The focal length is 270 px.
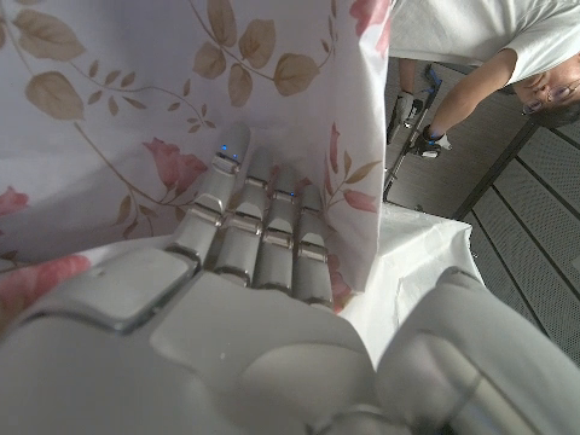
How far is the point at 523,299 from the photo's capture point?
1296mm

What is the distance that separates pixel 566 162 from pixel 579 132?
0.152 meters

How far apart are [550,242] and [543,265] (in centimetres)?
11.6

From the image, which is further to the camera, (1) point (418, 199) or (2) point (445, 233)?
(1) point (418, 199)

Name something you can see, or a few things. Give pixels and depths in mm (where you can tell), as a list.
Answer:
- hanging fabric (85, 109)
- white shirt (482, 35): 778 mm

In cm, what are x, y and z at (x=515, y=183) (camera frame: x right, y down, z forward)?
(135.9, -19.0, 160.8)

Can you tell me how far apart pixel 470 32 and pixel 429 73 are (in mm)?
804

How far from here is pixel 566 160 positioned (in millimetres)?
1384

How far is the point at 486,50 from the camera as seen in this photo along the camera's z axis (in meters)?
0.810

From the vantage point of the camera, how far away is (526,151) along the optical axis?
160.7 cm

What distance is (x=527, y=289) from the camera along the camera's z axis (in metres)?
1.300

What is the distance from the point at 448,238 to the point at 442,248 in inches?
2.41

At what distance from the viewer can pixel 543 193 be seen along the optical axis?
4.685 feet

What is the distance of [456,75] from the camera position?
1.511 m

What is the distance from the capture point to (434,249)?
722 mm

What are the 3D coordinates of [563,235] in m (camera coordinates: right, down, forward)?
(1.305, 0.079, 1.261)

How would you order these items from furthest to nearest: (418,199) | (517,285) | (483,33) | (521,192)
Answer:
(418,199) → (521,192) → (517,285) → (483,33)

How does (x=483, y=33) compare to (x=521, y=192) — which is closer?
(x=483, y=33)
